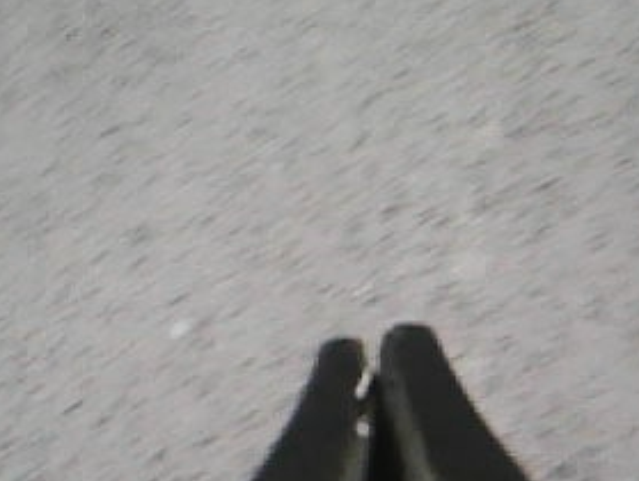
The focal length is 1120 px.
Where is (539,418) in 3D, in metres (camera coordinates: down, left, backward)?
(0.036, -0.046, -0.238)

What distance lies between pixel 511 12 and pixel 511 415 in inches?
4.63

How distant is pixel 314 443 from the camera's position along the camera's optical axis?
0.092 meters

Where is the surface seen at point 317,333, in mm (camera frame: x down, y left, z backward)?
(21, 0, -261)

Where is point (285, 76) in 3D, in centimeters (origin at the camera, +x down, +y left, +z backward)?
(-4.5, 1.0, -30.7)

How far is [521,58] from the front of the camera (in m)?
0.293

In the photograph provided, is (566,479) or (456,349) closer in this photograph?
(566,479)

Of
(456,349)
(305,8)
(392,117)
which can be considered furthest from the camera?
(305,8)

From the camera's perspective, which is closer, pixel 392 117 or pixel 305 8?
pixel 392 117

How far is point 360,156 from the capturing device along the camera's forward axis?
28.6 cm

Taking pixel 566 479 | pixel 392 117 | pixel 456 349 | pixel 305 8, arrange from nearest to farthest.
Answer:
pixel 566 479, pixel 456 349, pixel 392 117, pixel 305 8

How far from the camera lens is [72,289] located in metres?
0.281

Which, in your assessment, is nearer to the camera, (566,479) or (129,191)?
(566,479)

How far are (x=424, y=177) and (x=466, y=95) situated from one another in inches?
1.10

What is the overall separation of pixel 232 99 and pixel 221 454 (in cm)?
10.1

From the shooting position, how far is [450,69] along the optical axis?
0.296m

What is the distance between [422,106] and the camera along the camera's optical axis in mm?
291

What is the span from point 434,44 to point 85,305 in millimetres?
113

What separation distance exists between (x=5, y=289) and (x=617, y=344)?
147 mm

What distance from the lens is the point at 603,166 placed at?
269 mm

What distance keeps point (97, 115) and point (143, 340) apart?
0.245ft

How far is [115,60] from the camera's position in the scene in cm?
32.4

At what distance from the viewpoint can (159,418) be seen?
258 mm
